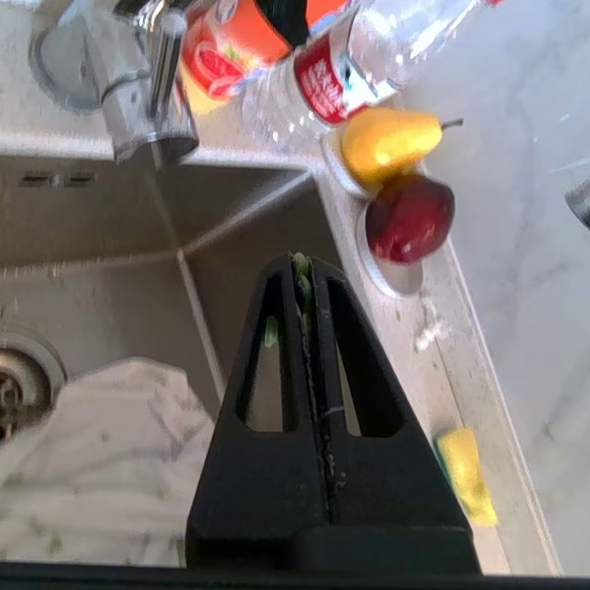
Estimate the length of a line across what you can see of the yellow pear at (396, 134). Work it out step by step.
Real span: about 9.4 cm
Endpoints: (344, 161), (434, 116)
Span in pixels = sqrt((434 - 344)^2 + (161 - 116)^2) = 101 px
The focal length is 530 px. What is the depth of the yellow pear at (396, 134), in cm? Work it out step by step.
Depth = focal length * real span / span in pixels = 530 * 9.4 / 101 = 49.3 cm
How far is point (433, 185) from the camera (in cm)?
50.4
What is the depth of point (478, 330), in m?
0.565
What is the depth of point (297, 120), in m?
0.422
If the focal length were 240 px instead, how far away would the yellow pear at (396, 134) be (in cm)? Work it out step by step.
Depth = focal length * real span / span in pixels = 240 * 9.4 / 101 = 22.3 cm
